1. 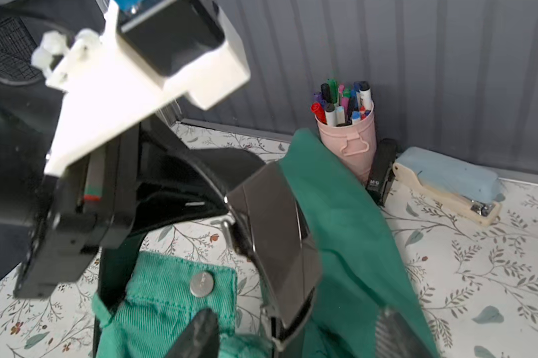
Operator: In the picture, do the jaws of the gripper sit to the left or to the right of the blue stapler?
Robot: left
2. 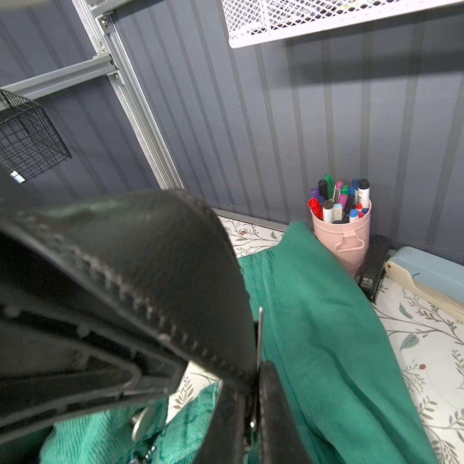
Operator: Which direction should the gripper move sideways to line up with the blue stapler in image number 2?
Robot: right
